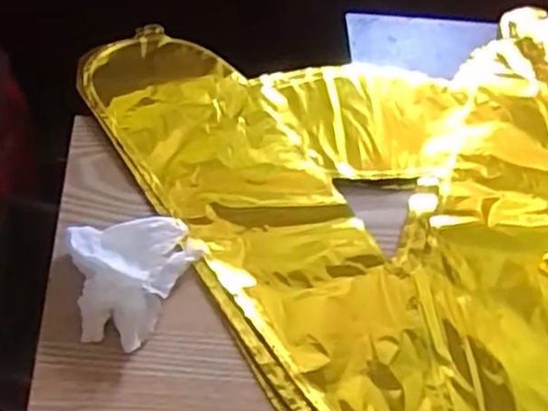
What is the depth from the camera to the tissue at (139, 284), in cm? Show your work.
Opposite edges: (132, 219), (131, 353)
True span parallel to the image plane ≈ 7.8 cm
Span in pixels = sqrt((132 - 131)^2 + (353 - 219)^2) = 134 px
Focal length ≈ 710 px
Distance = focal length * true span / span in pixels = 710 * 7.8 / 134 = 41.3 cm
